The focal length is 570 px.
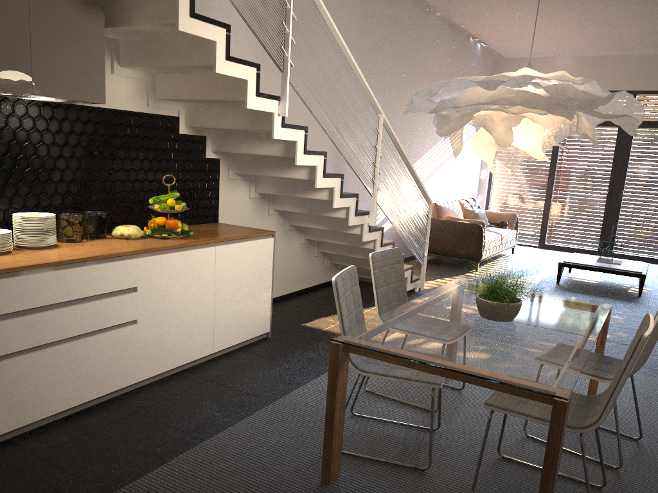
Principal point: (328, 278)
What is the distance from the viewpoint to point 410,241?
612 centimetres

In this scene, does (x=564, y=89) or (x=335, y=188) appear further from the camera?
(x=335, y=188)

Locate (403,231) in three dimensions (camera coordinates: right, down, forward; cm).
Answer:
(77, -48, 589)

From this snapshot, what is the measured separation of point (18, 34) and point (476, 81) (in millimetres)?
2229

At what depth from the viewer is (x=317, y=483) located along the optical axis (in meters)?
2.66

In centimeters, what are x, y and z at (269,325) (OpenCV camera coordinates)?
(-49, 39, 467)

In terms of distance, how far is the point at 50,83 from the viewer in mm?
2995

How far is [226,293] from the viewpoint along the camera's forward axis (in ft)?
13.5

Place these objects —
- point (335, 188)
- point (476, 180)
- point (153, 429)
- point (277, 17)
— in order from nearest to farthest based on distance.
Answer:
point (153, 429)
point (277, 17)
point (335, 188)
point (476, 180)

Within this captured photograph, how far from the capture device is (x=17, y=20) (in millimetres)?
2798

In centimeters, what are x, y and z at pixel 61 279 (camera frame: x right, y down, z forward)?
(-139, 1, 296)

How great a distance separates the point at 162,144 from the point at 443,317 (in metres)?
2.46

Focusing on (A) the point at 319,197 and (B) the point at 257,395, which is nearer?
(B) the point at 257,395

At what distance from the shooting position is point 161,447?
2904mm

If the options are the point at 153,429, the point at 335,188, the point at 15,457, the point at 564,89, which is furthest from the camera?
the point at 335,188

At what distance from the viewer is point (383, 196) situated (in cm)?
535

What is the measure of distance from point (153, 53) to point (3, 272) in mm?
1692

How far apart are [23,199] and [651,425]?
4022 millimetres

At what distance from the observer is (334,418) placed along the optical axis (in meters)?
2.59

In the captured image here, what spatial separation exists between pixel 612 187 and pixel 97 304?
960cm

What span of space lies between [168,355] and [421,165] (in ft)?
19.0

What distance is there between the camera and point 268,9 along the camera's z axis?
3.50 metres

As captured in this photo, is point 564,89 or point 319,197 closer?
point 564,89
